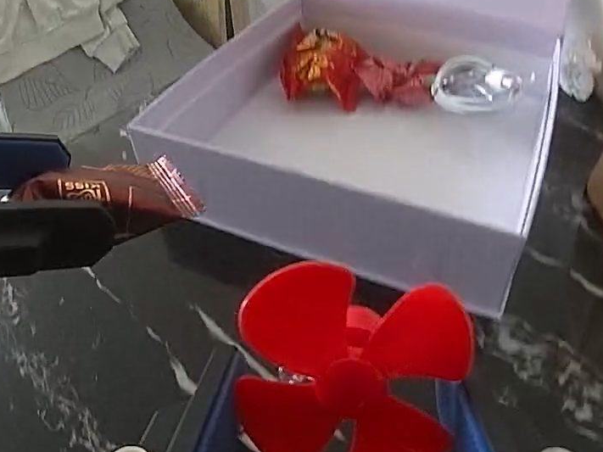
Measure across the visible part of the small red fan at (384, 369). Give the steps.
Physical size ≈ 3.9 cm
Opposite edges: (276, 364), (466, 374)
Size in the image = sqrt((466 - 276)^2 + (374 - 364)^2) = 190 px
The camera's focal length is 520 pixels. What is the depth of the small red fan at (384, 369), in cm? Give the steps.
Distance = focal length * physical size / size in the image = 520 * 3.9 / 190 = 10.7 cm
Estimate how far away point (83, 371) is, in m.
0.233
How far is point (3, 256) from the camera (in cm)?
10.2
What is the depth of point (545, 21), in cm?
35.2
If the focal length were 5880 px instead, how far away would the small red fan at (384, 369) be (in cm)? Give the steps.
Distance = focal length * physical size / size in the image = 5880 * 3.9 / 190 = 120.7 cm
